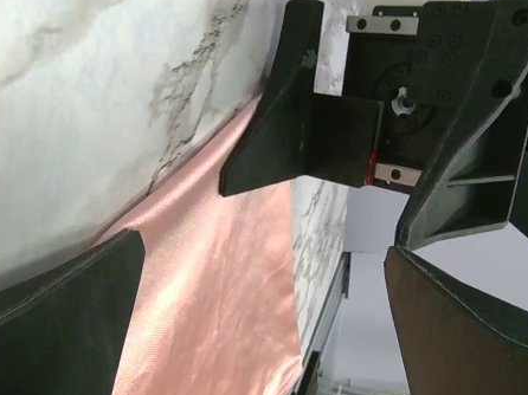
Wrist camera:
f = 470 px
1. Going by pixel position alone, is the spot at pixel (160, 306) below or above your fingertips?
In the image, the spot at pixel (160, 306) is below the fingertips.
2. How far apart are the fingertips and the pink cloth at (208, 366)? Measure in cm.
My estimate: 12.3cm.
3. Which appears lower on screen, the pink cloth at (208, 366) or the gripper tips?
The pink cloth at (208, 366) is lower in the picture.
